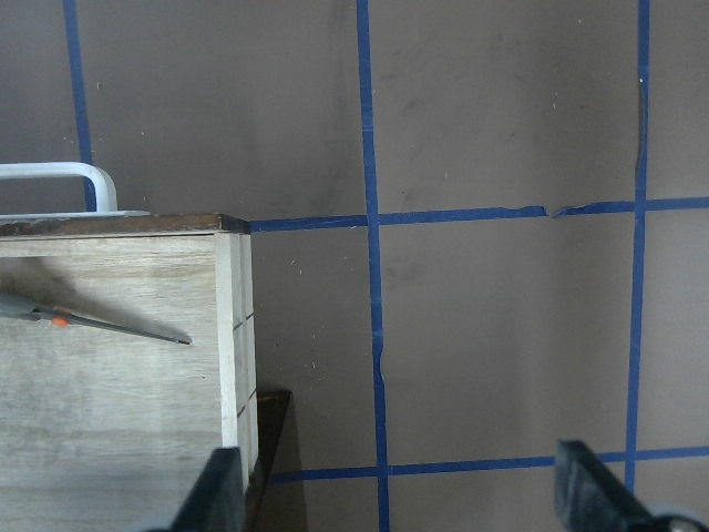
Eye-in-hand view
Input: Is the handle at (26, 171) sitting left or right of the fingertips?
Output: left
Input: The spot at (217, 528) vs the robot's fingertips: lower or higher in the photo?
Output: lower
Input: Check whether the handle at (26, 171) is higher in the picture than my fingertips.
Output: yes
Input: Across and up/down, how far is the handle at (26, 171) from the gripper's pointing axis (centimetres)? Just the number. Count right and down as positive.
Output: -20.5, -9.9
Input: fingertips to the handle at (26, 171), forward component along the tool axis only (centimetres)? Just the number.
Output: 14.6
